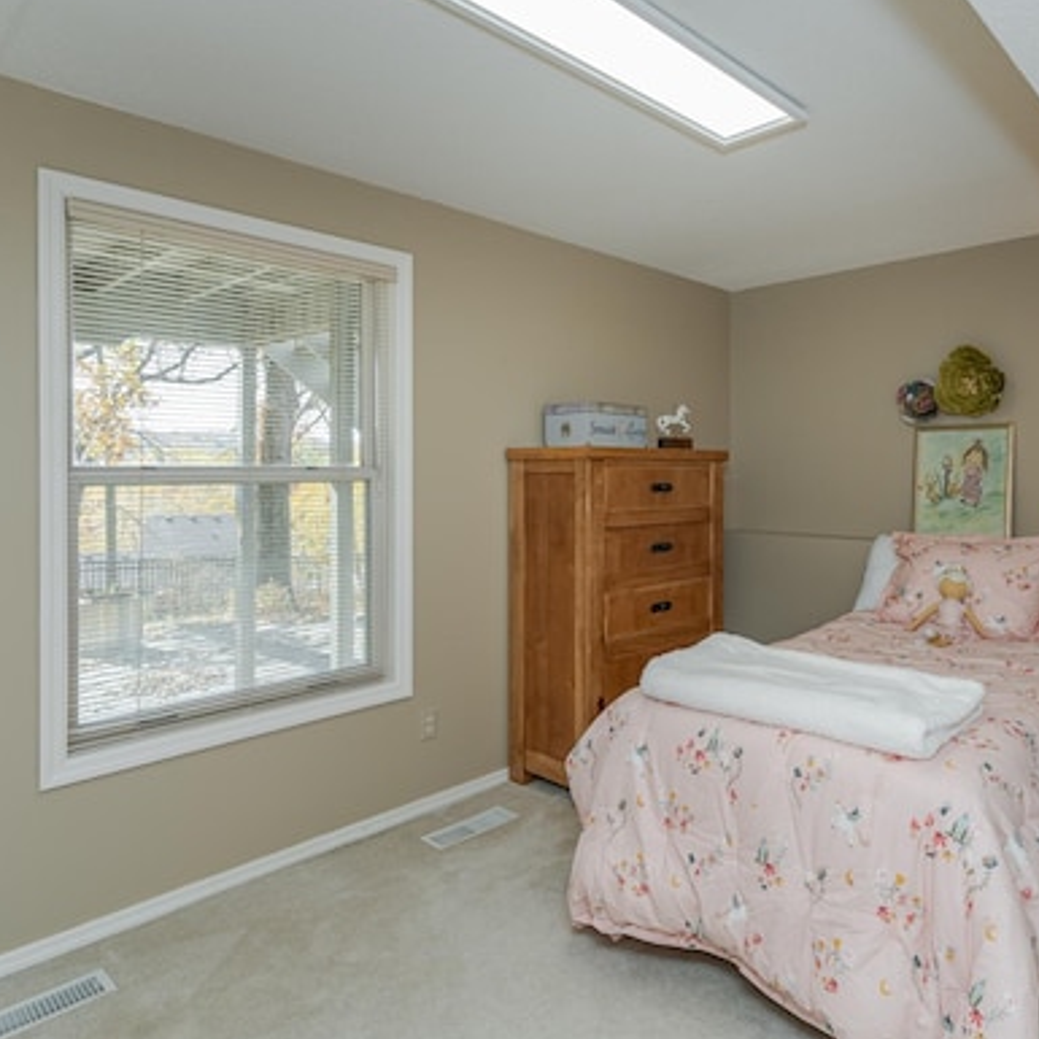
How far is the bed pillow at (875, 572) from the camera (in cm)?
367.8
